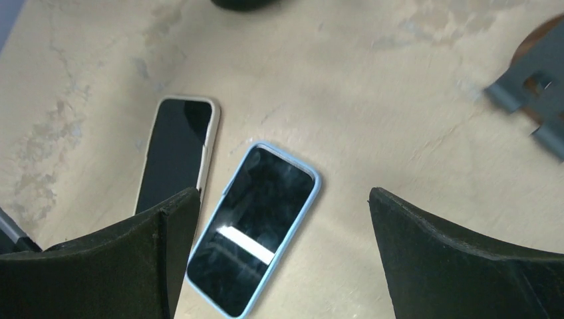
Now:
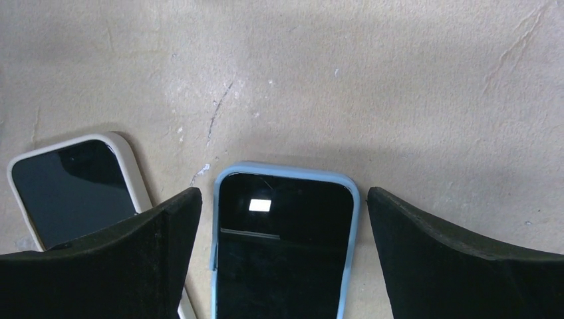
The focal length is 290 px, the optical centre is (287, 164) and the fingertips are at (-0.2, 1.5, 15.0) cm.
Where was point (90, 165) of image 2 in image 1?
[196, 114]
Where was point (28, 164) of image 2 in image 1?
[170, 102]
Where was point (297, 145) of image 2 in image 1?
[301, 146]
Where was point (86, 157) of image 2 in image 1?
[198, 109]
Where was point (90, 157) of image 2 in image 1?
[199, 110]
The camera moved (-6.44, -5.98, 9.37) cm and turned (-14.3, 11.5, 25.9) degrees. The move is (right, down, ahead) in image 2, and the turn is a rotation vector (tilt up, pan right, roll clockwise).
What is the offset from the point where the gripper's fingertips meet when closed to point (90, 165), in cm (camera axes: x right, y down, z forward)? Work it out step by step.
Match in image 1: (196, 114)
Lens distortion: small
With the camera's turn undone = (196, 114) rotated by (14.3, -11.5, -25.9) degrees = (87, 96)
Shift in y = 96 - 165 = -69 px
Pixels from centre = 96 - 164 = -68 px
Depth = (focal length * move down - pixels from centre * move ahead) / shift = (290 * (-5.98) - (-68) * 9.37) / (-69) = (-1734.2 - (-637.16)) / (-69) = -1097.04 / (-69) = 15.9 cm
Right of the camera: about -11.0 cm
Down from the camera: about 0.1 cm
Offset = (right, down, depth) - fingertips = (-11.0, 0.1, 15.9) - (-0.2, 1.5, 15.0) = (-10.8, -1.4, 0.9) cm
Between the fingers? no
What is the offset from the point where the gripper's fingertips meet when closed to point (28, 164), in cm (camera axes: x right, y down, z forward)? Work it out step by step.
Match in image 1: (170, 102)
Lens distortion: small
With the camera's turn undone = (170, 102) rotated by (14.3, -11.5, -25.9) degrees = (48, 96)
Shift in y = 96 - 164 = -68 px
Pixels from centre = 96 - 164 = -68 px
Depth = (focal length * move down - pixels from centre * move ahead) / shift = (290 * (-5.98) - (-68) * 9.37) / (-68) = (-1734.2 - (-637.16)) / (-68) = -1097.04 / (-68) = 16.1 cm
Right of the camera: about -14.6 cm
Down from the camera: about 0.0 cm
Offset = (right, down, depth) - fingertips = (-14.6, 0.0, 16.1) - (-0.2, 1.5, 15.0) = (-14.4, -1.5, 1.1) cm
Between the fingers? no
